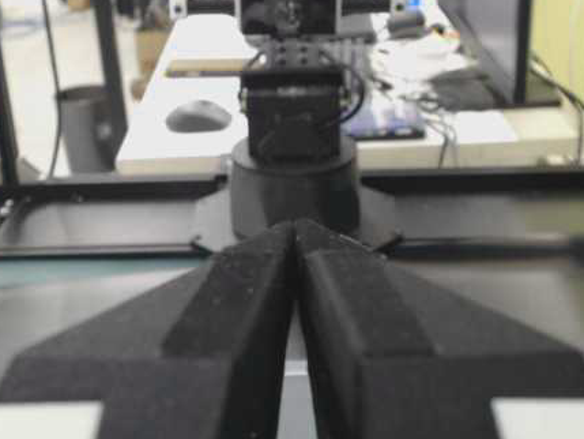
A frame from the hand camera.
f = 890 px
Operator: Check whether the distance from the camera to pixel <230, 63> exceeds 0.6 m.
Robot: yes
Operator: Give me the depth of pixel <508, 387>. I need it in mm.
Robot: 80 mm
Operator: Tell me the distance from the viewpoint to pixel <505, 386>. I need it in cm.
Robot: 8.0 cm
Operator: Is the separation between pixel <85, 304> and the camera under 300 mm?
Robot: no
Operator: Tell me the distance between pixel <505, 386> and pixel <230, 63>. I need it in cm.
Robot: 140.4 cm
